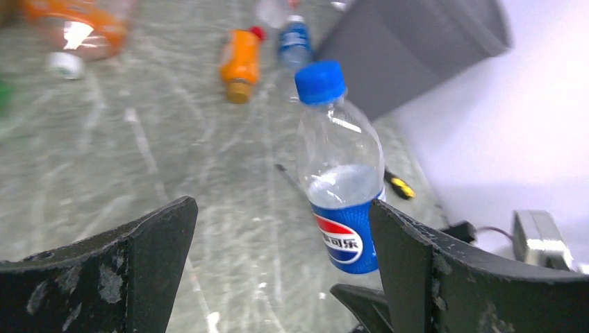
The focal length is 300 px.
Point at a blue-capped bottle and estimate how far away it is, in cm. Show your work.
Position in the image: (340, 161)
Endpoints: (299, 174), (383, 172)
Apparent size = sqrt((383 - 299)^2 + (174 - 172)^2) = 84 px
Physical size ≈ 6.0 cm
Depth = focal length * physical size / apparent size = 300 * 6.0 / 84 = 21.4 cm
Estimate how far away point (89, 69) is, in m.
0.401
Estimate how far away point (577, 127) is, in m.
0.562
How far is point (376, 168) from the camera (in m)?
0.207
